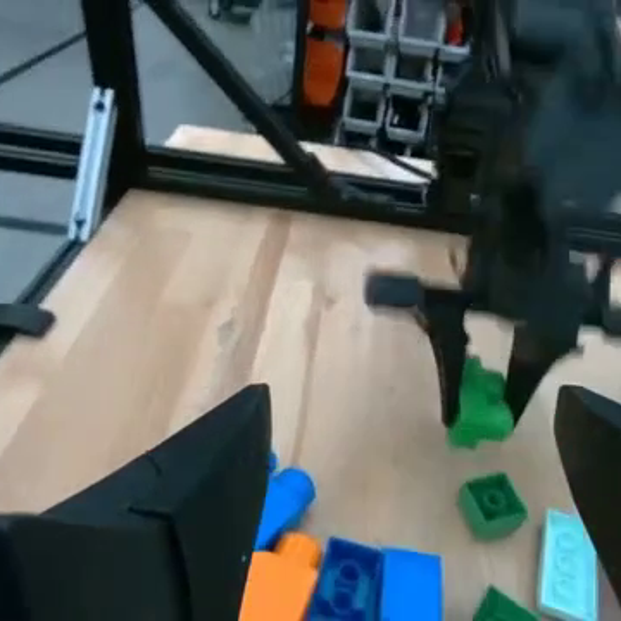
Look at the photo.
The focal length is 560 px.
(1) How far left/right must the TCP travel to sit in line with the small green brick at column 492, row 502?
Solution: Roughly 71 mm right.
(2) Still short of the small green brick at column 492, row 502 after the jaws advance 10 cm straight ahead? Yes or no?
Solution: yes
